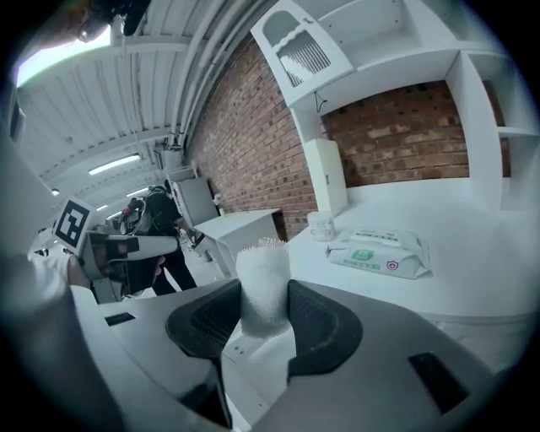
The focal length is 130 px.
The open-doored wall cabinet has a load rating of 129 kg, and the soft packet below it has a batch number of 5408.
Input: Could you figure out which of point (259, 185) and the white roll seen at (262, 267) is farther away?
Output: point (259, 185)
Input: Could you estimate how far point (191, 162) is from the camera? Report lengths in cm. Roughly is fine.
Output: 262 cm
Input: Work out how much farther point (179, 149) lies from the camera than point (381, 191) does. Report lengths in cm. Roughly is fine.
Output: 186 cm
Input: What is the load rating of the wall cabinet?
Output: The wall cabinet has a load rating of 129 kg.
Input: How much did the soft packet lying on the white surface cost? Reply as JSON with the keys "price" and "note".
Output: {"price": null, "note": "The photo does not show what the packet cost."}
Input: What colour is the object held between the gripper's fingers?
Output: The object held between the gripper's fingers is white.
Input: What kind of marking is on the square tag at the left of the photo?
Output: The square tag has a blocky black-and-white marker pattern on it.
